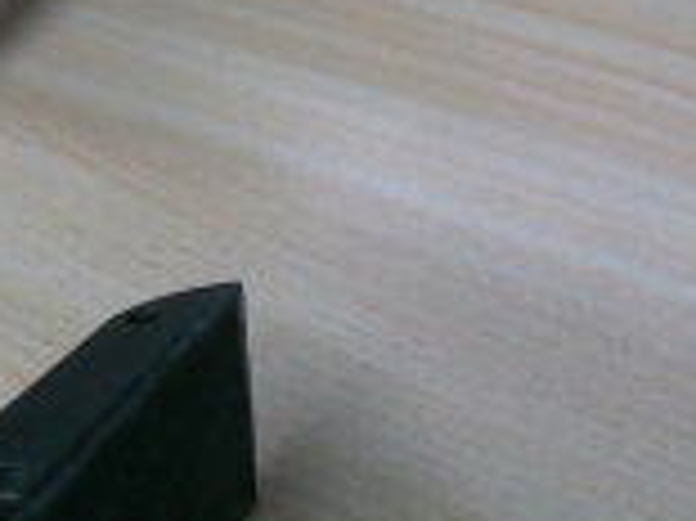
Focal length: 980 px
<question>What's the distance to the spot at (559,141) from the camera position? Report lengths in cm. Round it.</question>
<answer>12 cm</answer>
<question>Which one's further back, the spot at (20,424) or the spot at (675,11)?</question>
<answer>the spot at (675,11)</answer>
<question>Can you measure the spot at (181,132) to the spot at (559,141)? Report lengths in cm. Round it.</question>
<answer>5 cm</answer>
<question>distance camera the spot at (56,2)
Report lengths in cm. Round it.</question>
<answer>14 cm</answer>
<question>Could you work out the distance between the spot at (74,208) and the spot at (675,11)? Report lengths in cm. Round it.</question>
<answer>8 cm</answer>
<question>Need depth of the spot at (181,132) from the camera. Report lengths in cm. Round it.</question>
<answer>13 cm</answer>
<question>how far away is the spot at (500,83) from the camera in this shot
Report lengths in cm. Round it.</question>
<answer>13 cm</answer>
